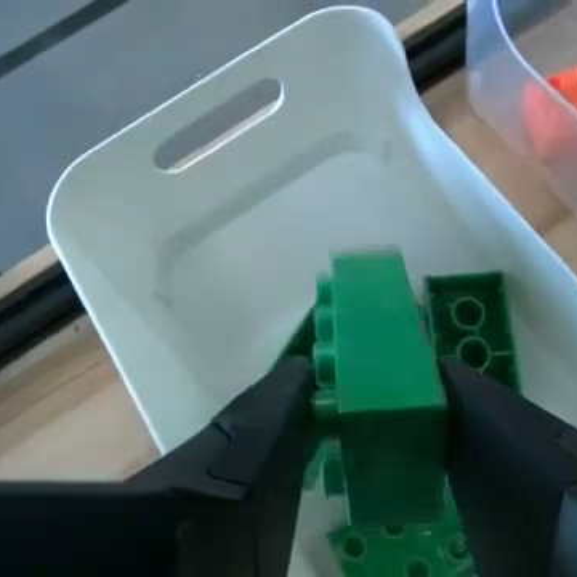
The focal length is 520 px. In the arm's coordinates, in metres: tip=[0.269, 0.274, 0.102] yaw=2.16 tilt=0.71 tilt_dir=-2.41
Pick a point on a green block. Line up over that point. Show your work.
Green block: pixel (375, 335)
Going straight down, the gripper lands at: (380, 383)
Error right in the image ≈ 0.000 m
Error up in the image ≈ 0.007 m
Image right, in the arm's axes = (cos(yaw), sin(yaw)) = (cos(2.16), sin(2.16)) = (-0.556, 0.831)
Image up, in the arm's axes = (-sin(yaw), cos(yaw)) = (-0.831, -0.556)
Move = error right × image right + error up × image up = 0.000 × (-0.556, 0.831) + 0.007 × (-0.831, -0.556) = (-0.006, -0.004) m
Target = tip + move = (0.269, 0.274) + (-0.006, -0.004) = (0.263, 0.270) m
Distance to move = √((-0.006)² + (-0.004)²) = 0.007 m
Lined up before moving (within 0.02 m)? 0.007 < 0.02, so yes
